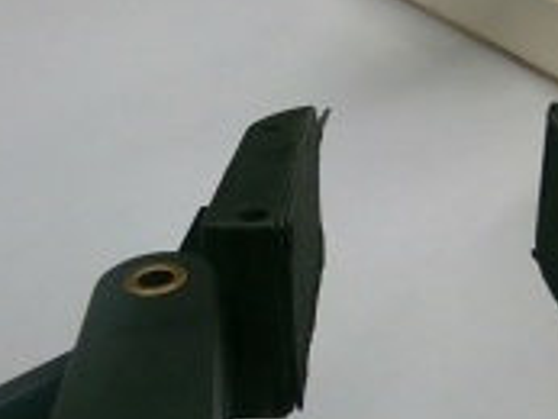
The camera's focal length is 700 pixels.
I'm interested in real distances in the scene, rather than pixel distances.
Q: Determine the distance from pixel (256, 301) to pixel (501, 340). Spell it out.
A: twenty-one centimetres
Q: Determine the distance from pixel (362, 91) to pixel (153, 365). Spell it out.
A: thirty-three centimetres
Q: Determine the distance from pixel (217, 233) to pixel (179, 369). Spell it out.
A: two centimetres
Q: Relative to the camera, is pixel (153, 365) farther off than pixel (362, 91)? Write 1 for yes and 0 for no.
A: 0
